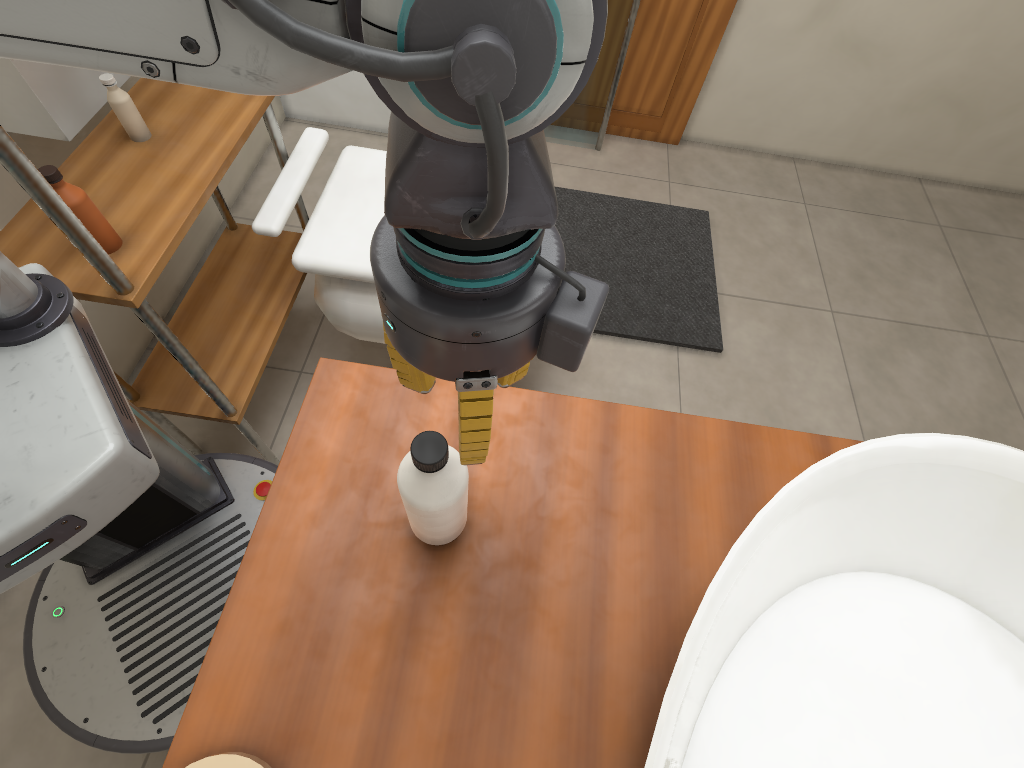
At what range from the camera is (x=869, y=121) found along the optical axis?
2.18 m

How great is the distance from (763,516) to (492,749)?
0.31 metres

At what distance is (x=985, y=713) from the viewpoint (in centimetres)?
48.0

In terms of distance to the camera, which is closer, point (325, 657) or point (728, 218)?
point (325, 657)

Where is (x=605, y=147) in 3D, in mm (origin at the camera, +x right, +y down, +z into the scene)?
(421, -1064, 2275)

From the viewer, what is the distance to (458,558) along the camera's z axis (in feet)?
1.70

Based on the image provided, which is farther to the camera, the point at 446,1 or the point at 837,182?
the point at 837,182

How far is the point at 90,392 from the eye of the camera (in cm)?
48.0

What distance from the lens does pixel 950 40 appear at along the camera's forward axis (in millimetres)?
1895

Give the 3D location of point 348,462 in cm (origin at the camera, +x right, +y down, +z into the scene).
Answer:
(-18.1, 8.7, 55.9)

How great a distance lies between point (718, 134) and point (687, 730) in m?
2.50

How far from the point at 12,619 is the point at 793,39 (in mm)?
3035

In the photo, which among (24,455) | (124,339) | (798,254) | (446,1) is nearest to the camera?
(446,1)

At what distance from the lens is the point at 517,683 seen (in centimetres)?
46.8

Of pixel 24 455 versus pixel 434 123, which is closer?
pixel 434 123

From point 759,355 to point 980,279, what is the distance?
1134 millimetres

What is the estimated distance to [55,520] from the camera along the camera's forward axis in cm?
43.9

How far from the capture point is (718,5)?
6.073 ft

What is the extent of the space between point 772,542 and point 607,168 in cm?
207.7

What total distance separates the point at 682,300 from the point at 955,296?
45.25 inches

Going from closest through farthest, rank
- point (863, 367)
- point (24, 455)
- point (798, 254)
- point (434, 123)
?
point (434, 123) → point (24, 455) → point (863, 367) → point (798, 254)

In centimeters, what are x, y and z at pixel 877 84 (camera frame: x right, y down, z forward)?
(148.4, -121.6, 205.4)

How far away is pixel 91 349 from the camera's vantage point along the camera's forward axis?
53.4 centimetres
